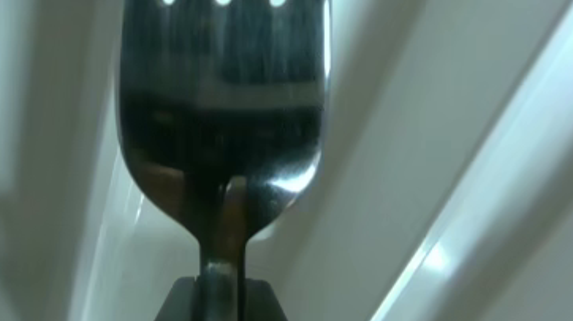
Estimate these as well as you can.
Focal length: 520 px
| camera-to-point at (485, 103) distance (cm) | 19.3 |
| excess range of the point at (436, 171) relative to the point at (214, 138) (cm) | 12.1 |
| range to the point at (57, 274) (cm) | 21.6 |
